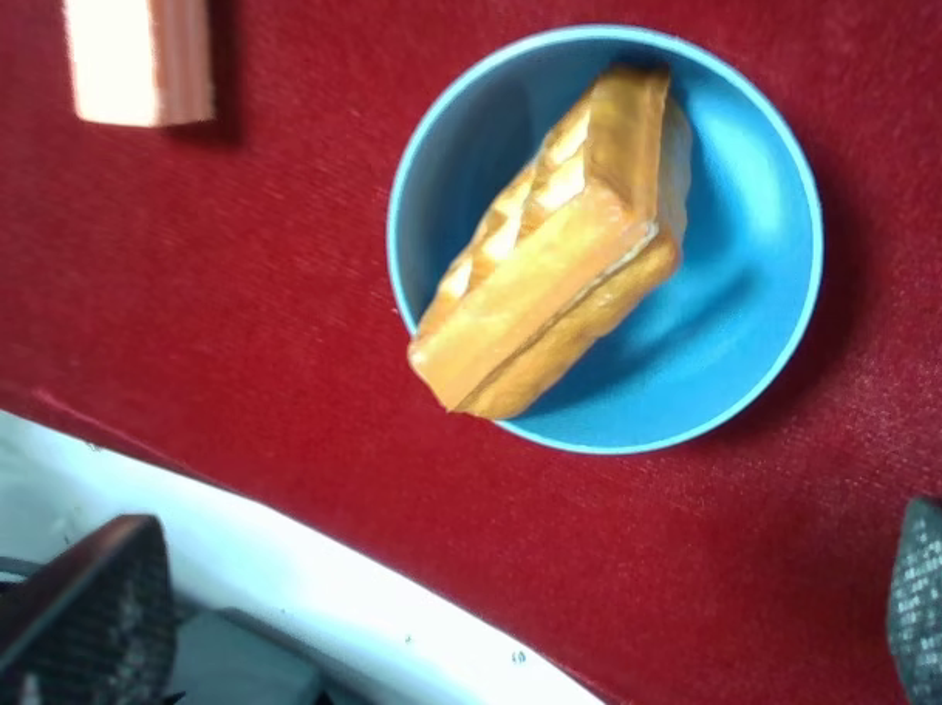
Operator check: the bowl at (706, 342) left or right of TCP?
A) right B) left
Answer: A)
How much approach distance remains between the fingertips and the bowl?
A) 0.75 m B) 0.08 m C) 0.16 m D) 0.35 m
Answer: C)
